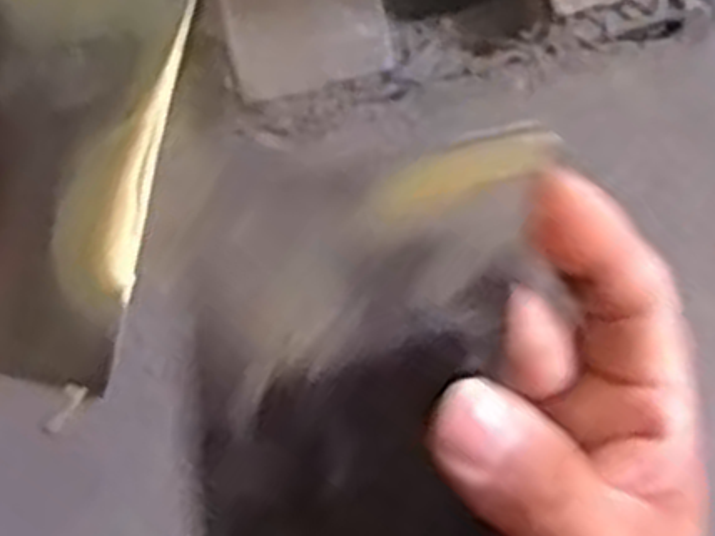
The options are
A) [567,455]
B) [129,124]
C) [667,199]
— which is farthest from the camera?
[667,199]

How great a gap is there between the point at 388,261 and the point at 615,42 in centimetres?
63.5

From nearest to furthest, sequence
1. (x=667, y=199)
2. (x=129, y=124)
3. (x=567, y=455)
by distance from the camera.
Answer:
(x=129, y=124) < (x=567, y=455) < (x=667, y=199)

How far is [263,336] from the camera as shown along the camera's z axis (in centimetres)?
27.8

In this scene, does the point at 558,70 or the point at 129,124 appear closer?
the point at 129,124

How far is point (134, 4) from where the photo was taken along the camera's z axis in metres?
0.260

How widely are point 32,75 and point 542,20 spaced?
64.8 centimetres

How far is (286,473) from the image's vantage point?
0.303m

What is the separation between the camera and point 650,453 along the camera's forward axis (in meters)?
0.312

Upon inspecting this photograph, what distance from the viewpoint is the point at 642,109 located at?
2.811 feet

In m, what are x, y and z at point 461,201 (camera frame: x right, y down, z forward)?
(0.021, -0.013, 0.264)

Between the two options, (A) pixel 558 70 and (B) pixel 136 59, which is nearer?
(B) pixel 136 59

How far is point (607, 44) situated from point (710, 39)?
6.6 centimetres

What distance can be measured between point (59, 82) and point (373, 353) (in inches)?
3.44

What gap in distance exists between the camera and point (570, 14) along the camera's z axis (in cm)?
87.1

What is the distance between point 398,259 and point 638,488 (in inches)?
3.44

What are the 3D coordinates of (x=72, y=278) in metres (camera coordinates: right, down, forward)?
(-0.055, 0.002, 0.252)

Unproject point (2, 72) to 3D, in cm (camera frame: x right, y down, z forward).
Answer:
(-7.4, -4.1, 27.0)

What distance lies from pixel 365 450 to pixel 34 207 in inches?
3.75

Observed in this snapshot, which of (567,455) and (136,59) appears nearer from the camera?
(136,59)

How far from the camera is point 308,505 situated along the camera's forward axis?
311 mm

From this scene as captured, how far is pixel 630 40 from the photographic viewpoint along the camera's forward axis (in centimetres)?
87.0

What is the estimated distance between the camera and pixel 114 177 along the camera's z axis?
251 mm
